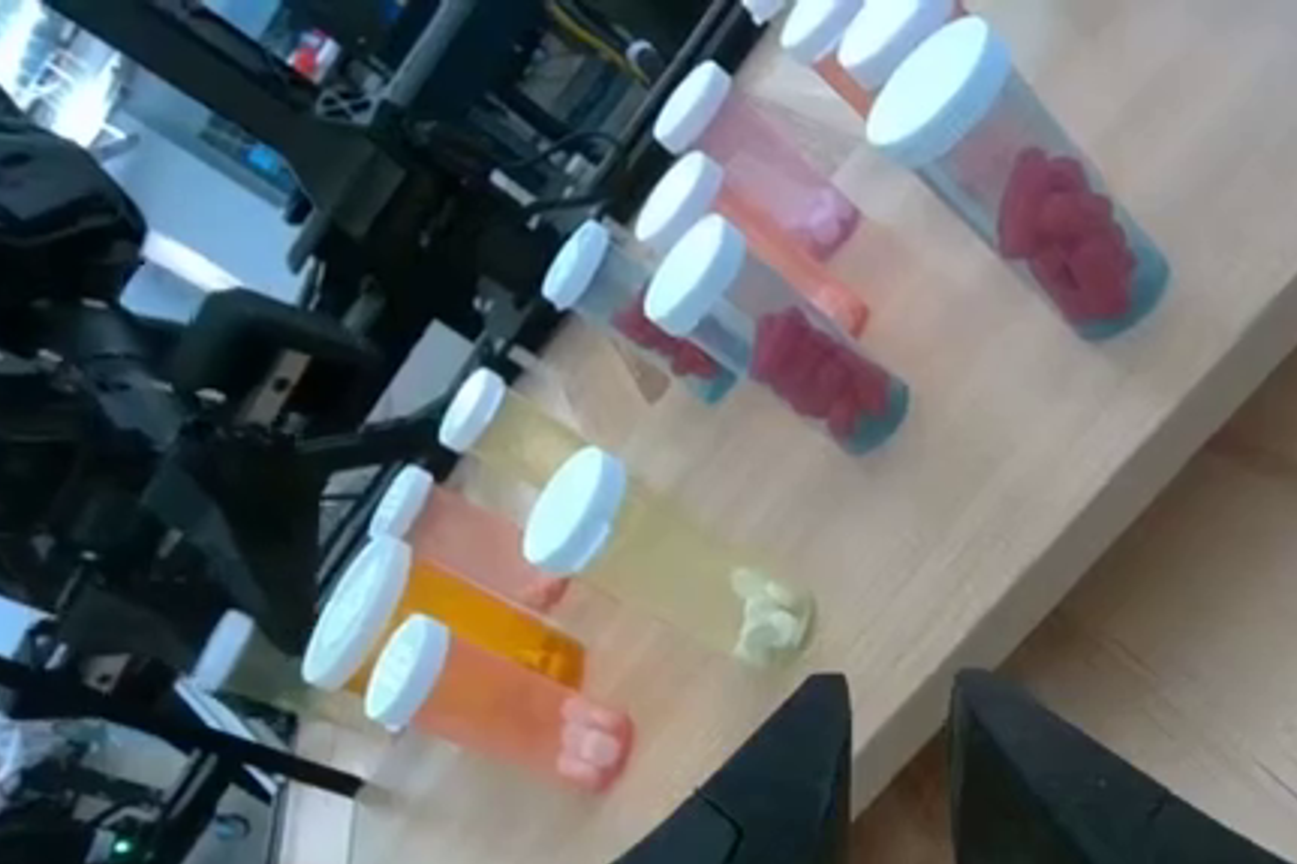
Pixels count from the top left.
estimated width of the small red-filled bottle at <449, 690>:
25 mm
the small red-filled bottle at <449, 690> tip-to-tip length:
70 mm
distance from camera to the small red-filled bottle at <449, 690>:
233 mm
